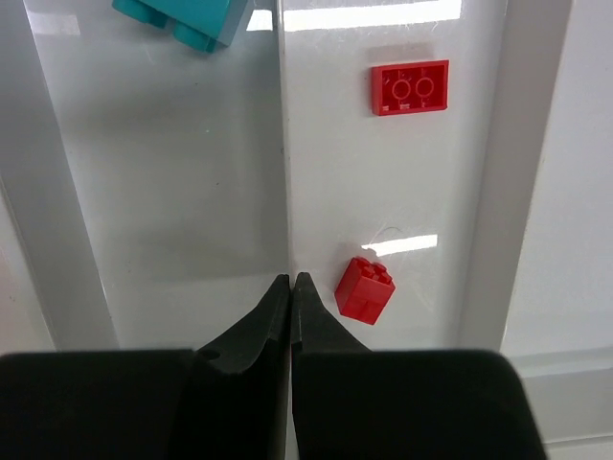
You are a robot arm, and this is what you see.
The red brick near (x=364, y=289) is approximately 2.2 centimetres in width.
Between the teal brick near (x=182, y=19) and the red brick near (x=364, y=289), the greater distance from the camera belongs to the red brick.
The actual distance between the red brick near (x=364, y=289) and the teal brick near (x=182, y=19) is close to 10.9 centimetres.
